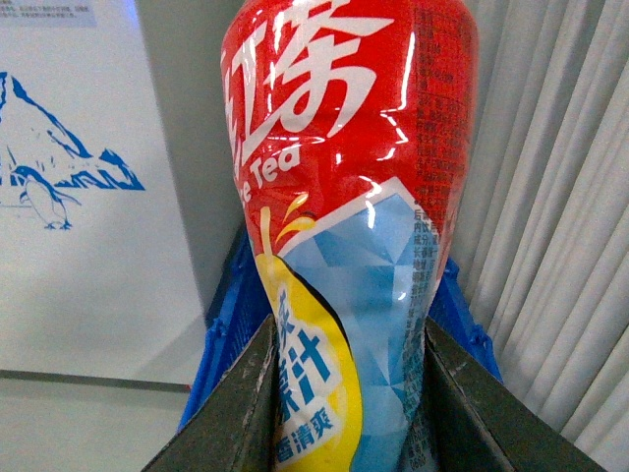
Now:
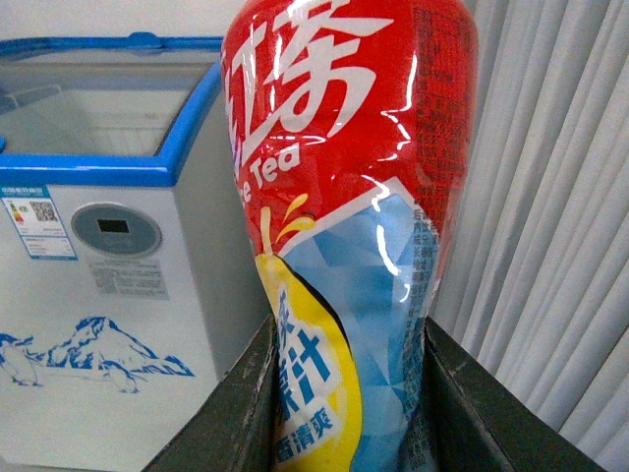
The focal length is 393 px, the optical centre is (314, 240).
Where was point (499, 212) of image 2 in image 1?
[500, 211]
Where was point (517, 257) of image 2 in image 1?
[518, 255]
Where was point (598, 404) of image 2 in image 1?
[596, 401]
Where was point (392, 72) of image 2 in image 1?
moved
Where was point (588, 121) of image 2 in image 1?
[588, 119]
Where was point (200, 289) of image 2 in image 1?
[202, 285]
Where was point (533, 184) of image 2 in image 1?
[534, 182]
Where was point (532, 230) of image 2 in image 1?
[532, 228]
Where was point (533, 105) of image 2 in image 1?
[534, 104]
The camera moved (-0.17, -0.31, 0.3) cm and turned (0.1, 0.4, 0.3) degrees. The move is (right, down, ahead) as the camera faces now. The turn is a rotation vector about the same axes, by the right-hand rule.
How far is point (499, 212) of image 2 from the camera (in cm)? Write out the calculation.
Same point in image 1: (500, 211)
Lens distortion: small
Corrected for the turn = (500, 211) rotated by (-0.1, -0.4, -0.3) degrees = (496, 211)
Disparity in x = 496 - 499 = -3 px, too small to triangulate
Depth ≈ 56.2 cm
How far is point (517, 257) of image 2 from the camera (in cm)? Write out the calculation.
Same point in image 1: (518, 255)
Lens distortion: small
Corrected for the turn = (518, 255) rotated by (-0.1, -0.4, -0.3) degrees = (515, 255)
Disparity in x = 515 - 517 = -2 px, too small to triangulate
Depth ≈ 51.1 cm
